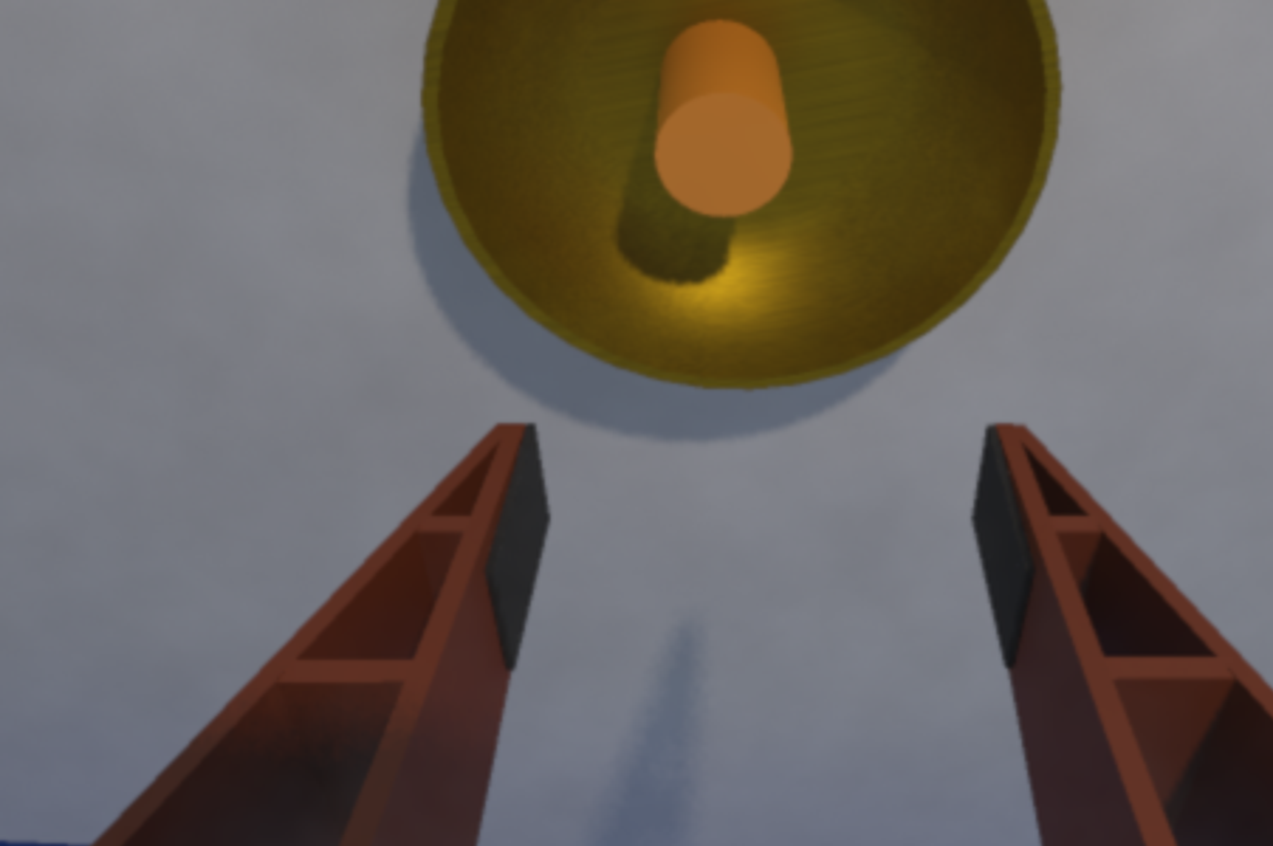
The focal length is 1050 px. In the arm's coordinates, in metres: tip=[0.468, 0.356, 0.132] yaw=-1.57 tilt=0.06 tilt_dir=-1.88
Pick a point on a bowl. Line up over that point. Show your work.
Bowl: at (856, 46)
Where the gripper would land: (740, 176)
Offset right in the image ≈ 0.026 m
Offset up in the image ≈ 0.011 m
Image right, in the arm's axes = (cos(yaw), sin(yaw)) = (cos(-1.57), sin(-1.57)) = (0.001, -1.000)
Image up, in the arm's axes = (-sin(yaw), cos(yaw)) = (1.000, 0.001)
Move = offset right * image right + offset up * image up = 0.026 * (0.001, -1.000) + 0.011 * (1.000, 0.001) = (0.011, -0.026) m
New position = tip + move = (0.468, 0.356) + (0.011, -0.026) = (0.479, 0.330) m
Distance to move = sqrt(0.011^2 + (-0.026)^2) = 0.028 m
Lined up before moving (within 0.02 m)? 0.028 >= 0.02, so no
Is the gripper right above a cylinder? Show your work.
Cylinder: at (721, 119)
Where the gripper would land: (740, 176)
Offset right in the image ≈ -0.003 m
Offset up in the image ≈ 0.011 m
Image right, in the arm's axes = (cos(yaw), sin(yaw)) = (cos(-1.57), sin(-1.57)) = (0.001, -1.000)
Image up, in the arm's axes = (-sin(yaw), cos(yaw)) = (1.000, 0.001)
Move = offset right * image right + offset up * image up = -0.003 * (0.001, -1.000) + 0.011 * (1.000, 0.001) = (0.011, 0.003) m
New position = tip + move = (0.468, 0.356) + (0.011, 0.003) = (0.479, 0.359) m
Distance to move = sqrt(0.011^2 + 0.003^2) = 0.011 m
Lined up (within 0.02 m)? 0.011 < 0.02, so yes
